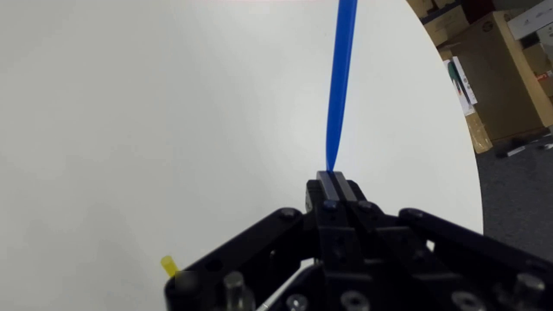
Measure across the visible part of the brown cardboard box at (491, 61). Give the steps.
Physical size ≈ 60.0 cm
Opposite edges: (474, 23), (525, 131)
Apparent size = √((525 - 474)² + (131 - 23)²) = 119 px
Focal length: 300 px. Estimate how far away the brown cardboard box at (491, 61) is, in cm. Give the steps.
Distance from the camera = focal length · physical size / apparent size = 300 · 60.0 / 119 = 151.3 cm
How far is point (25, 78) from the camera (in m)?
0.39
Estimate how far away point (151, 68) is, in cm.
45.1
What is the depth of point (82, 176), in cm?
38.8
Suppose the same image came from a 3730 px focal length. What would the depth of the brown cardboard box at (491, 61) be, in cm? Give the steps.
Distance from the camera = focal length · physical size / apparent size = 3730 · 60.0 / 119 = 1880.7 cm
